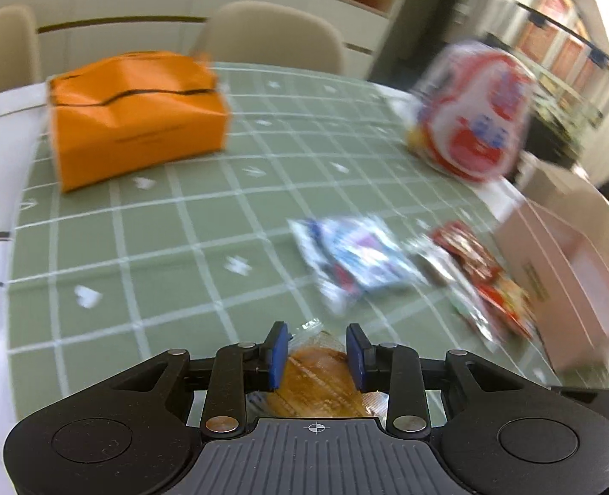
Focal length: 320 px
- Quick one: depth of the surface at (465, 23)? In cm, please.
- 167.9 cm
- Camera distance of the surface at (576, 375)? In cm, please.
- 23.1 cm
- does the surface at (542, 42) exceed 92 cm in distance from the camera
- yes
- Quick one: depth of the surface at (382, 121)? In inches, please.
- 18.6 in
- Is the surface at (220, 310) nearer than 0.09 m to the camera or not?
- no
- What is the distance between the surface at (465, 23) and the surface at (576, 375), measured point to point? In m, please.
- 2.460 m
